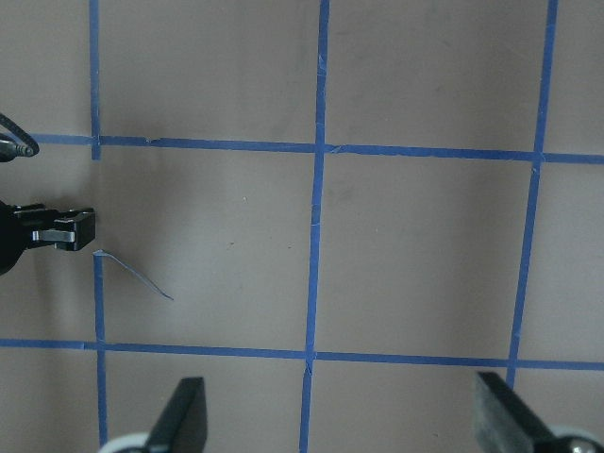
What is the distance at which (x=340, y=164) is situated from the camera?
1.570 ft

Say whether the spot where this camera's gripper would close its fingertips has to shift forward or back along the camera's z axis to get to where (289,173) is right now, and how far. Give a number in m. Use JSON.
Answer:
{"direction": "forward", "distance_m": 0.320}

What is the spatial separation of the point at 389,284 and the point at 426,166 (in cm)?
13.7

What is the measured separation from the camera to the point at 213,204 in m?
0.49

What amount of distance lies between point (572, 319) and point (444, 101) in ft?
0.95

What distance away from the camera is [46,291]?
504 mm

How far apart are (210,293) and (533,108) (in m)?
0.41

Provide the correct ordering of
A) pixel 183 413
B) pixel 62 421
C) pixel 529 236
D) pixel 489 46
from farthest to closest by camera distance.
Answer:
pixel 62 421
pixel 529 236
pixel 489 46
pixel 183 413

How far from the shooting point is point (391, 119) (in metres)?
0.47

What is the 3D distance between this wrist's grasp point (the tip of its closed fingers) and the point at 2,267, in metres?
0.32

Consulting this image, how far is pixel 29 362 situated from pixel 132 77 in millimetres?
354

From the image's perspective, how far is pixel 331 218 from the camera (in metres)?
0.49

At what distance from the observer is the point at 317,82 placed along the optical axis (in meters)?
0.47

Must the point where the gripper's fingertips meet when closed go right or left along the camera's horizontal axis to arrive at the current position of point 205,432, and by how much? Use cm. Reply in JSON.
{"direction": "left", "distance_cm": 4.5}

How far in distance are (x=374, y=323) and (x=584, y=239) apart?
0.25 meters

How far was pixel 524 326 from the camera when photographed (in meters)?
0.50

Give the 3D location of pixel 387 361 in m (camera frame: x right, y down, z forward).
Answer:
(0.097, 0.158, 0.512)

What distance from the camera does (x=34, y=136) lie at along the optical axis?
0.48 meters

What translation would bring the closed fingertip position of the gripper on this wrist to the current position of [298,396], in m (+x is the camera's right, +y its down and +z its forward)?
(-0.018, 0.144, 0.359)

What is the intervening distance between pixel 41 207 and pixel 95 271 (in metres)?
0.09

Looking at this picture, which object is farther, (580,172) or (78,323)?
(78,323)

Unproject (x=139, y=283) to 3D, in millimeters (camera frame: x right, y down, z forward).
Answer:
(-188, 65, 501)

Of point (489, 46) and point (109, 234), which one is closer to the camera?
point (489, 46)

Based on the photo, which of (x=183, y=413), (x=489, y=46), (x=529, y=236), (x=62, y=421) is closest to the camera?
(x=183, y=413)

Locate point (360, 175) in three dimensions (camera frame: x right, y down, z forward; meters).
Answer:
(0.062, -0.056, 0.480)

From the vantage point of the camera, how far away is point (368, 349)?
510mm

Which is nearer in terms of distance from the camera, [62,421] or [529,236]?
[529,236]
